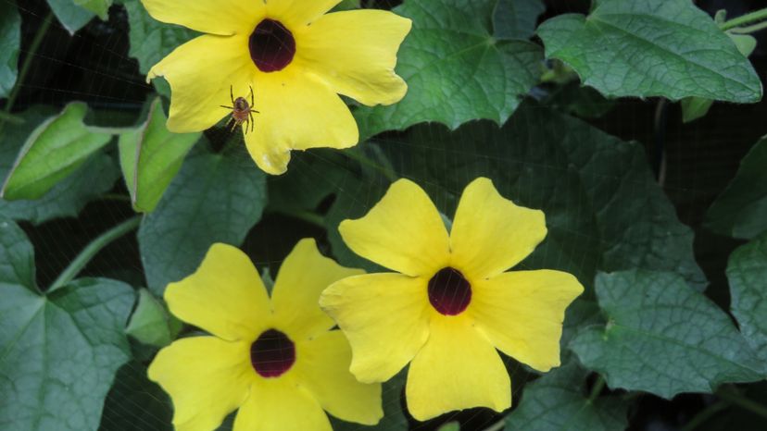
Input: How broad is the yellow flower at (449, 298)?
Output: 39 mm
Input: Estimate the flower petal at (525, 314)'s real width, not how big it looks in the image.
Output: 15 mm
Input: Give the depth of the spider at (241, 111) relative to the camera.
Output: 234 mm
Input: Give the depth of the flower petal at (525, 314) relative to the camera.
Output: 236 mm
